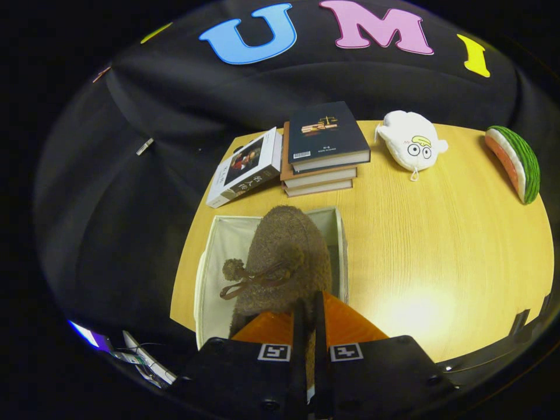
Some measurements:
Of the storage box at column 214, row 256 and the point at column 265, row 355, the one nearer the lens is the point at column 265, row 355.
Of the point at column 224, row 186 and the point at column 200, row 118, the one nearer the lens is the point at column 224, row 186.
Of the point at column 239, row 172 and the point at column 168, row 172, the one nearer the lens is the point at column 239, row 172.
